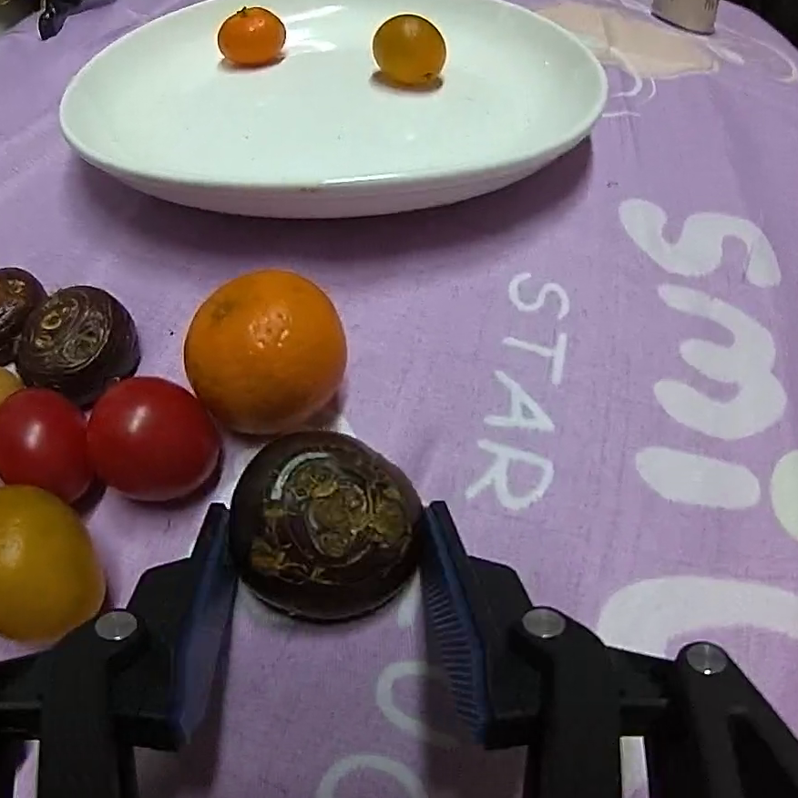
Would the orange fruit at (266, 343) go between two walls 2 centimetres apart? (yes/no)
No.
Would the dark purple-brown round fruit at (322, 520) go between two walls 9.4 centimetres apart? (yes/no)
Yes.
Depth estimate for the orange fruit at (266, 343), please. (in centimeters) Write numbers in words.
Twelve centimetres.
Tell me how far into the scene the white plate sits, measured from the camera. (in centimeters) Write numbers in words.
Twenty-two centimetres.
